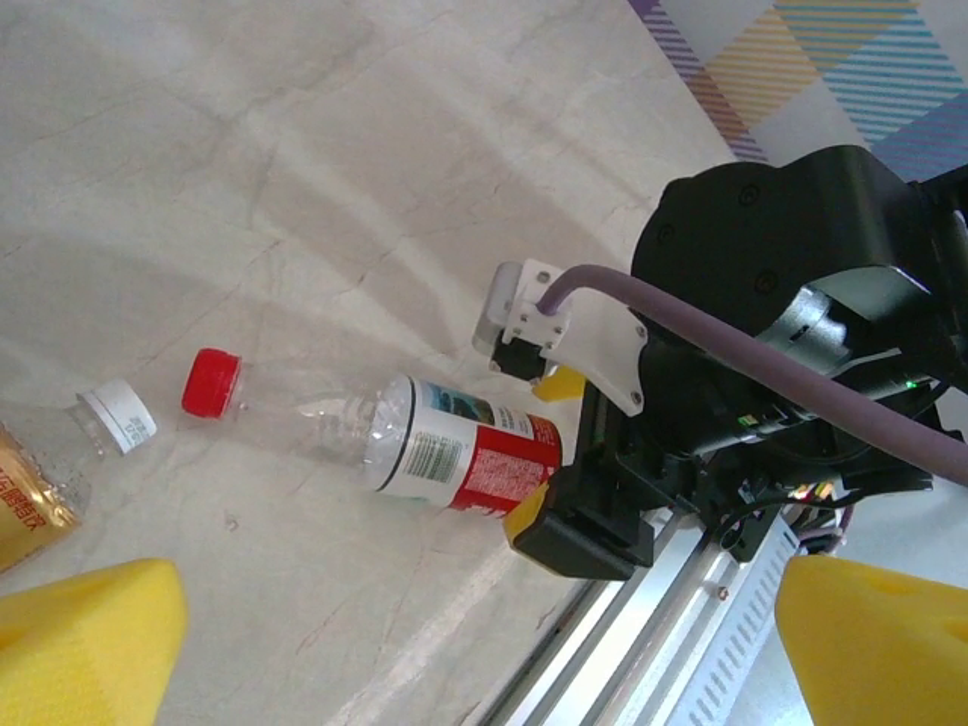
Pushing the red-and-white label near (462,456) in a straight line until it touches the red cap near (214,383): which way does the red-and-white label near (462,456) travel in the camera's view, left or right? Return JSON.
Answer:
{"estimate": "left"}
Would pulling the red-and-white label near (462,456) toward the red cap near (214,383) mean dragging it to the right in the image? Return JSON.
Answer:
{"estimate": "no"}
